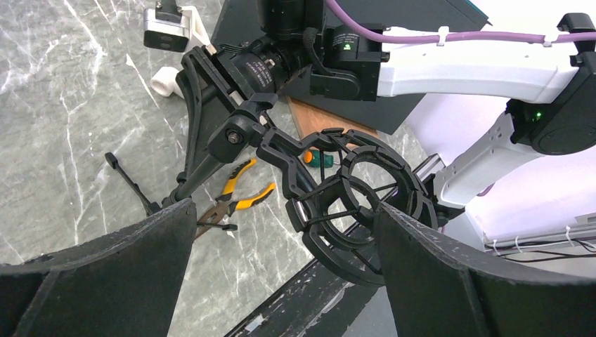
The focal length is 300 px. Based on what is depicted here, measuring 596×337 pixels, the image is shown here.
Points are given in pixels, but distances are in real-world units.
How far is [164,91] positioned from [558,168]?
831 mm

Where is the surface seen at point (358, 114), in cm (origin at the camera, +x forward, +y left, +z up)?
(65.3, -13.1, 12.0)

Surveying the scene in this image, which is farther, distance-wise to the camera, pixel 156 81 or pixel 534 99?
pixel 156 81

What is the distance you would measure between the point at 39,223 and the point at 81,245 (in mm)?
341

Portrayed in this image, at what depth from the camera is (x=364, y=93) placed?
1.097 ft

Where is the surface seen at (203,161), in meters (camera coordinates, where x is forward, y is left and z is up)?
(0.221, 0.068, 0.007)

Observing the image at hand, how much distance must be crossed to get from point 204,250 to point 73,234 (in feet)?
0.512

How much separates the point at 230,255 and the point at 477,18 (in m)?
0.600

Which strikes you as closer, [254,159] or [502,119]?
[502,119]

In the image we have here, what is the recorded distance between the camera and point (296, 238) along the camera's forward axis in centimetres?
51.5

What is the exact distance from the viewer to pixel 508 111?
383 mm

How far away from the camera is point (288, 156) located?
0.559ft

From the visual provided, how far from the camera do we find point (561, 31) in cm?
29.4

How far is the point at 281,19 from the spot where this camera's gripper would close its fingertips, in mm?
204

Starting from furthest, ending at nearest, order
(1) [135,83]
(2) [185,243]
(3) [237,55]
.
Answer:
(1) [135,83], (3) [237,55], (2) [185,243]

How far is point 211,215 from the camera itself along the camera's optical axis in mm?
443

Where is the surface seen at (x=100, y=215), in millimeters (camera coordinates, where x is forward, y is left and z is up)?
(374, 244, -56)

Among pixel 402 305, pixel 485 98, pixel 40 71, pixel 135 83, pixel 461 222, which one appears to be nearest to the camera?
pixel 402 305

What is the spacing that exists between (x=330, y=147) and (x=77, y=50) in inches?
17.06

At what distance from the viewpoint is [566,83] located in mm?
283

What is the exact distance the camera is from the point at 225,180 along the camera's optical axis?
482 mm

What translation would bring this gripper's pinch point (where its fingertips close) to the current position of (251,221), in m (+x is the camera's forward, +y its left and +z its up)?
(0.333, 0.066, -0.064)

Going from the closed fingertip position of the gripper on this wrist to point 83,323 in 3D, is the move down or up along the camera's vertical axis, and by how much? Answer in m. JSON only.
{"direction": "down", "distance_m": 0.019}

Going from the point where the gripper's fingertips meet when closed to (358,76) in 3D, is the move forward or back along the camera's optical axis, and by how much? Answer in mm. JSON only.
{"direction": "forward", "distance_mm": 170}

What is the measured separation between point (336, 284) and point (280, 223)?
0.478ft

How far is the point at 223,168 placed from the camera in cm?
48.8
